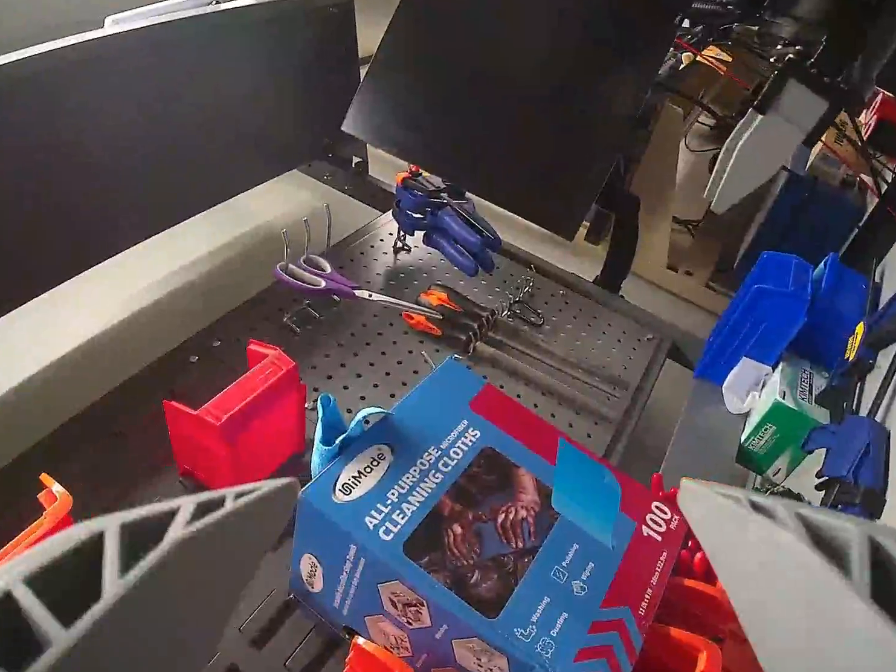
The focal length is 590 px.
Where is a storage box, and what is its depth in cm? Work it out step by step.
Pixel: (467, 538)
Opposite edges: (335, 460), (636, 655)
Size in the image = √((636 - 335)² + (655 - 460)²) = 359 px
True size ≈ 23.4 cm
Distance from the camera = focal length × true size / size in the image = 590 × 23.4 / 359 = 38.5 cm
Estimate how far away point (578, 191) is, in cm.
71.7
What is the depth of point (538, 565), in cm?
38.1
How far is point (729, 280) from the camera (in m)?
1.168
